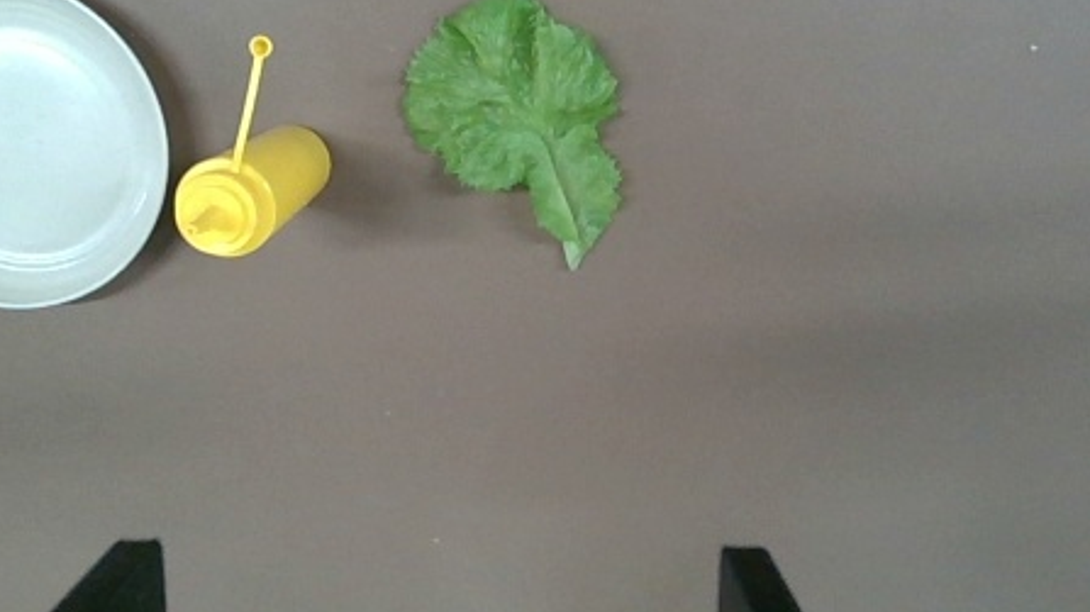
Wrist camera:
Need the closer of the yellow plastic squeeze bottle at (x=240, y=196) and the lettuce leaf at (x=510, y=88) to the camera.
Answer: It's the yellow plastic squeeze bottle.
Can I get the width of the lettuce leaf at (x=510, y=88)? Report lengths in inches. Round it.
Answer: It's about 6 inches across.
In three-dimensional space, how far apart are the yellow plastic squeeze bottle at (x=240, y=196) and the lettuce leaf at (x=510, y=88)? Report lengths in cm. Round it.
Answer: 19 centimeters
